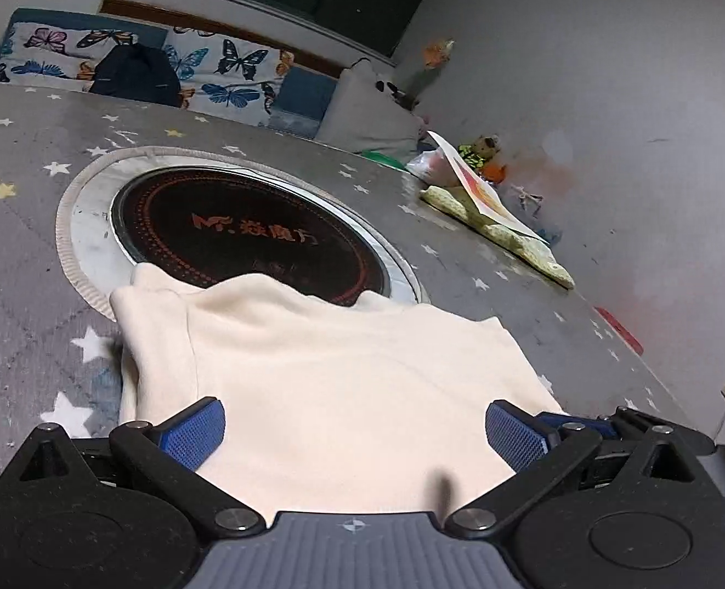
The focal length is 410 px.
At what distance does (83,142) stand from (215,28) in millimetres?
2096

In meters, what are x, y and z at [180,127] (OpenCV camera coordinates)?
(-0.224, -0.209, 0.440)

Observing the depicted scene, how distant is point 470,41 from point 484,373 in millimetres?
2650

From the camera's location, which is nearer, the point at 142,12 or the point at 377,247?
the point at 377,247

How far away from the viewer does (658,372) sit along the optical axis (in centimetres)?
136.7

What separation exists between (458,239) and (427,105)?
229.1cm

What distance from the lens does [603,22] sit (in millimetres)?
1513

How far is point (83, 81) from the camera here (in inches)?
44.89

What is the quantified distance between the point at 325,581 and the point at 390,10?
3.28 meters

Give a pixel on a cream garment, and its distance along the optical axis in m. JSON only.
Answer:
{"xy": [330, 389], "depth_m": 0.177}

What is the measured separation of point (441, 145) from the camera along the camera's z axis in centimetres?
68.3

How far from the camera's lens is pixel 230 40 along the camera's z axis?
1471 millimetres

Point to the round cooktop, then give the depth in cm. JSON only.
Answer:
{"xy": [249, 236], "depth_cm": 31.2}

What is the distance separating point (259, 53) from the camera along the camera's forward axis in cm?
157.0

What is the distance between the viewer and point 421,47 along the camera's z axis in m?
2.53

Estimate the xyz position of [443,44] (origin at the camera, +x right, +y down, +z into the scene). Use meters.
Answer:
(0.492, -1.499, 2.082)

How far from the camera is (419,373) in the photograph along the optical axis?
211mm

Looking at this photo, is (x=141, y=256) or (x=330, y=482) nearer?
(x=330, y=482)

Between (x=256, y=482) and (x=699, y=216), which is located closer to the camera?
(x=256, y=482)
